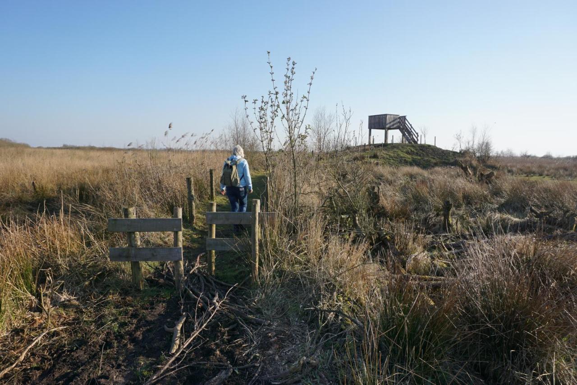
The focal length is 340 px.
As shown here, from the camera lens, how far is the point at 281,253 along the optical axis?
488 centimetres

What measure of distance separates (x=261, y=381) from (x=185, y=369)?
0.72 meters

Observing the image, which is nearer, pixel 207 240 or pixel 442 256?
pixel 207 240

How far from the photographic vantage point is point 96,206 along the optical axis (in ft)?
25.5

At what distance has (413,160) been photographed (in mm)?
25391

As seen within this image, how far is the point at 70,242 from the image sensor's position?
15.7 ft

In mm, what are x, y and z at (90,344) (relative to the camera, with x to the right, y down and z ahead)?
(-1943, 1489, 3387)

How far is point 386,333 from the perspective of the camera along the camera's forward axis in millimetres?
3188

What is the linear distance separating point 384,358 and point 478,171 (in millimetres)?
15318

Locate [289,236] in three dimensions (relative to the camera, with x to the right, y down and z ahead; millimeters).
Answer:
(18, 691, 5391)

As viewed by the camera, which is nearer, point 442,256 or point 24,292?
point 24,292

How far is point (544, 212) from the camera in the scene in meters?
8.37

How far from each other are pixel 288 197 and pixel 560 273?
3737mm

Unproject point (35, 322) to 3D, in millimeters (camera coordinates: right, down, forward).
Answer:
(-2645, 1359, 3607)

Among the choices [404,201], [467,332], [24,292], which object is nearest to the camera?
[467,332]

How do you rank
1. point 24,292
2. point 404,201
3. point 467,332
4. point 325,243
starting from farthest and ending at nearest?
point 404,201 → point 325,243 → point 24,292 → point 467,332

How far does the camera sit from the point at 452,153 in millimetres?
27812

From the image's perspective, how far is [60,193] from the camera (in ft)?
31.0

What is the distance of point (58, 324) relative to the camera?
11.9 ft

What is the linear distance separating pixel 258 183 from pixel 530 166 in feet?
75.8

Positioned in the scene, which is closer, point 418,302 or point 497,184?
point 418,302

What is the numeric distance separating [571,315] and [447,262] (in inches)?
76.3

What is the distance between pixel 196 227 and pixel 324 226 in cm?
295
